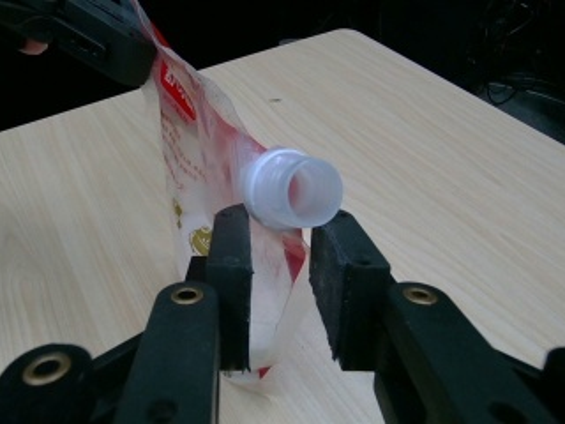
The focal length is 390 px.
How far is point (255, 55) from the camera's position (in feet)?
1.708

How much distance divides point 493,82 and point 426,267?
63.79 inches

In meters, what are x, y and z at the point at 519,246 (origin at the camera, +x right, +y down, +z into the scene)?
(0.199, 0.029, 0.341)

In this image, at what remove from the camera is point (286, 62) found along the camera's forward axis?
0.514 m

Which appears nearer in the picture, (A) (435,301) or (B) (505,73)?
(A) (435,301)

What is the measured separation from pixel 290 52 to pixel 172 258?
1.186 ft

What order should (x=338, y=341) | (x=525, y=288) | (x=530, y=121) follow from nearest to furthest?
(x=338, y=341)
(x=525, y=288)
(x=530, y=121)

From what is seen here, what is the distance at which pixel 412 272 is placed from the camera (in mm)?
314

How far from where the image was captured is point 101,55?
0.516 feet

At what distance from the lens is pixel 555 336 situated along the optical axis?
290mm

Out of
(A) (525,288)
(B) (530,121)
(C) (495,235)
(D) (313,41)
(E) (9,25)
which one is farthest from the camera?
(B) (530,121)

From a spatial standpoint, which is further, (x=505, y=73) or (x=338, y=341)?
(x=505, y=73)

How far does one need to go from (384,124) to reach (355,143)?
0.169 feet

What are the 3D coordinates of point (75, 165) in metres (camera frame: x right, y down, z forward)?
(-0.204, -0.046, 0.360)

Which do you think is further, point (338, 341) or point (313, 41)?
point (313, 41)

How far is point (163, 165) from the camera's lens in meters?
0.370

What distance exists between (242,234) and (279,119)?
366 mm

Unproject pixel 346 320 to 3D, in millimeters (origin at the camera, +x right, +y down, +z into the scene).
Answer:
(13, 22, 79)

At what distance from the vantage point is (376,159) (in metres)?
0.399

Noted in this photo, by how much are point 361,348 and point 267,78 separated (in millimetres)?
451

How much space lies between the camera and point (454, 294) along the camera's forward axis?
1.000 feet

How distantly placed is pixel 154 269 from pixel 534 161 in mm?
390

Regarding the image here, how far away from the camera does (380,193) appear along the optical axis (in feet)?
1.209
